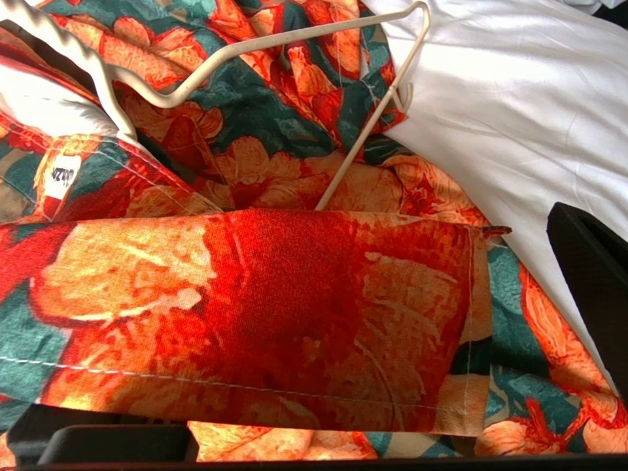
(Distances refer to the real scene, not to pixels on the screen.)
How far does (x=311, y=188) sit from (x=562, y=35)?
25.6 centimetres

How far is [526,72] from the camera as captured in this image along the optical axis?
0.303 metres

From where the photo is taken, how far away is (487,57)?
306 mm

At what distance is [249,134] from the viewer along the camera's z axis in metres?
0.272

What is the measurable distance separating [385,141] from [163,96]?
5.19 inches

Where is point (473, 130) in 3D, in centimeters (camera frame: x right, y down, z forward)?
(10.9, -7.1, 28.1)

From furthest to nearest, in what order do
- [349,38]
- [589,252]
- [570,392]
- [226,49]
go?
[349,38], [226,49], [570,392], [589,252]

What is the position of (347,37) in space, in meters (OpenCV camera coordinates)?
(0.023, -0.134, 0.287)

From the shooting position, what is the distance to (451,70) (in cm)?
29.9

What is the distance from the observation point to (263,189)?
0.251 meters

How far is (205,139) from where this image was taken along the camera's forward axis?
0.271 m

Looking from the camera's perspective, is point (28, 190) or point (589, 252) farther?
point (28, 190)

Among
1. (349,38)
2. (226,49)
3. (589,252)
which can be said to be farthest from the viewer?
(349,38)

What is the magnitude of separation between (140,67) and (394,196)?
0.537ft

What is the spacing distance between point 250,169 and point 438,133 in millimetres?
126

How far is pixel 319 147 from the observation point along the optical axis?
26.9 cm

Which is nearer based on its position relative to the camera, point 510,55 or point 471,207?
point 471,207

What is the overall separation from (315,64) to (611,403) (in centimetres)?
26.2

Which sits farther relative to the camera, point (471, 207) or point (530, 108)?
point (530, 108)

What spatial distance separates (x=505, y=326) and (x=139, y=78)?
24.8 centimetres

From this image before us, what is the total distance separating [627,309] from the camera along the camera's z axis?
8.7 centimetres

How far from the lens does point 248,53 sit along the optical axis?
268mm

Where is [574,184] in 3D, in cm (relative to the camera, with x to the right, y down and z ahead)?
(17.6, -3.5, 27.1)
